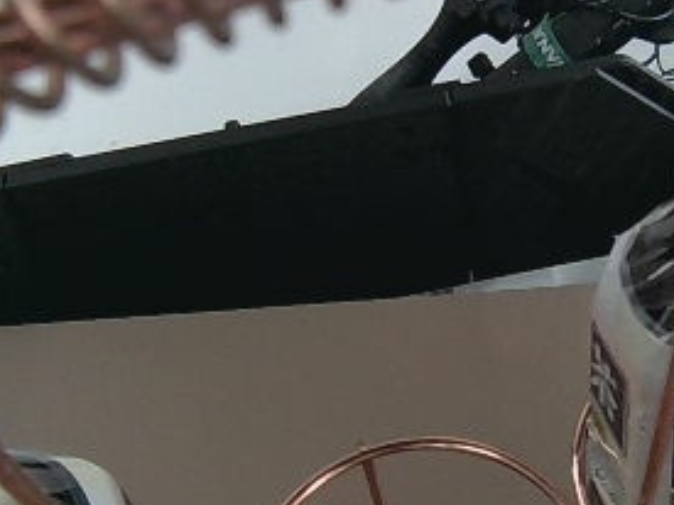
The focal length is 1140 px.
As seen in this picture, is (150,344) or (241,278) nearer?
(150,344)

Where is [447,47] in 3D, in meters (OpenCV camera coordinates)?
(0.060, -0.111, 0.621)

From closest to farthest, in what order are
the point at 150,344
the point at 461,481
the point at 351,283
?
the point at 461,481, the point at 150,344, the point at 351,283

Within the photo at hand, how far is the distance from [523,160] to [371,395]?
0.433 feet

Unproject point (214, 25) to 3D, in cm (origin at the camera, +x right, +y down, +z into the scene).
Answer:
(-0.9, -1.6, 8.4)

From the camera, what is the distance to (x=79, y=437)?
1.467 ft

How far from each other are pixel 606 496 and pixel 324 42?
1.702ft

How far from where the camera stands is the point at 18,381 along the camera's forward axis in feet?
1.54

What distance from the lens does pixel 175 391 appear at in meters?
0.46

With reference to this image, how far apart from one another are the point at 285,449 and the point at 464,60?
292 mm

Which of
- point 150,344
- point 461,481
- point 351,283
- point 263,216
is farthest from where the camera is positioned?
point 351,283

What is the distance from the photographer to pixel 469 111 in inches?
18.68

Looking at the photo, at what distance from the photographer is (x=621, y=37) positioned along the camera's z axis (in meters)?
0.56

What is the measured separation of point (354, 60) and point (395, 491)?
1.254 feet

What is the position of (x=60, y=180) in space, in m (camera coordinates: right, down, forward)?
(-0.111, -0.029, 0.477)

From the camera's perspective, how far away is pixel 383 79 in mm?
635

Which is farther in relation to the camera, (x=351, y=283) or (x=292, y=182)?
(x=351, y=283)

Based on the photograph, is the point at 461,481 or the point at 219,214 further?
the point at 219,214

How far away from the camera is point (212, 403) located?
447 mm

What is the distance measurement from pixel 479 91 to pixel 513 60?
123 mm

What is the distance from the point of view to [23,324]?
1.605ft

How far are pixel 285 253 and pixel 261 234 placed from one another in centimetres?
1.7

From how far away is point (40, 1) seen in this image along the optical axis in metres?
0.08
